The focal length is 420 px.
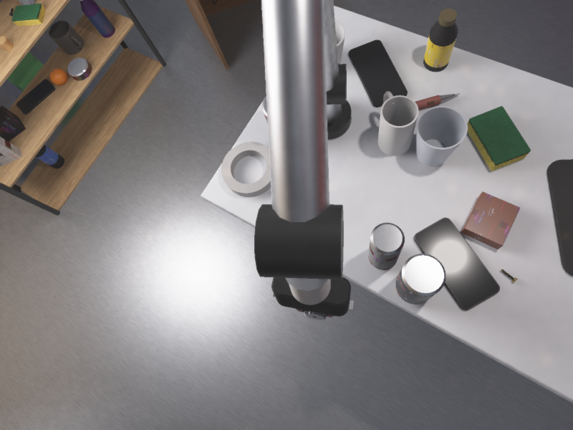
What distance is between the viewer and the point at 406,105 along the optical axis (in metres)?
0.782

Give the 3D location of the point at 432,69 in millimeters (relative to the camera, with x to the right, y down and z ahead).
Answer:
(308, -305, 890)

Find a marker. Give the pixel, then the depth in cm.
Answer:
(433, 100), 85.5 cm

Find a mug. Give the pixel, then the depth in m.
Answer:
(397, 116), 0.826 m

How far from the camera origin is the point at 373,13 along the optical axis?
5.990ft

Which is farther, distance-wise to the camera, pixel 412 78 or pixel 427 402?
pixel 427 402

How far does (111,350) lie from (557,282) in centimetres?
142.5

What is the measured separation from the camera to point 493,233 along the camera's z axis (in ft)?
2.444

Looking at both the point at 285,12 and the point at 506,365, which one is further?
the point at 506,365

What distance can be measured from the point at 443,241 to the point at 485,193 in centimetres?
11.6

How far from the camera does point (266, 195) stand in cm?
86.7

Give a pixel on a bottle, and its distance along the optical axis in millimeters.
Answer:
(441, 41), 809 millimeters

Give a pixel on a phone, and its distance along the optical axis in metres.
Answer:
(458,264), 0.757 metres

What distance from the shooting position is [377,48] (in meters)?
0.926

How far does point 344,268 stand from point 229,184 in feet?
0.937

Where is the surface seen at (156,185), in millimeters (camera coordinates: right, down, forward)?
(-532, -122, 1730)

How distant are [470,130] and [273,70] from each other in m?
0.594

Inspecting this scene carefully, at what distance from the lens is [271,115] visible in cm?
37.2

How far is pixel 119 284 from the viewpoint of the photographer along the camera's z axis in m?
1.620

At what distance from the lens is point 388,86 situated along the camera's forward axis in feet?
2.926

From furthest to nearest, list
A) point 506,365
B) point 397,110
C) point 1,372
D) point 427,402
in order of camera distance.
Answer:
point 1,372, point 427,402, point 397,110, point 506,365
